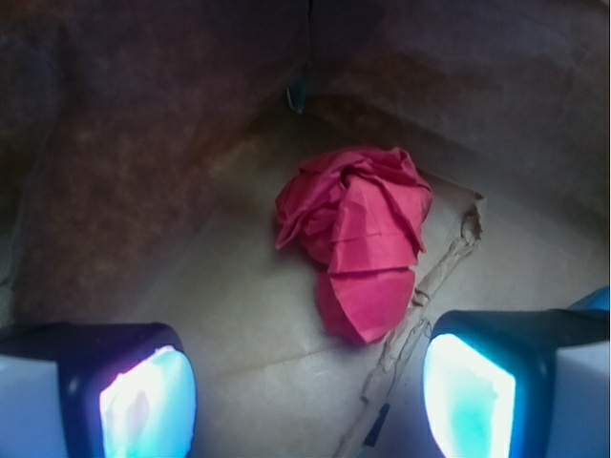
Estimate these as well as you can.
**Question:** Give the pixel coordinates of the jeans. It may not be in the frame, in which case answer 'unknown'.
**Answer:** unknown

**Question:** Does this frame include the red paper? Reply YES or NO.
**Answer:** YES

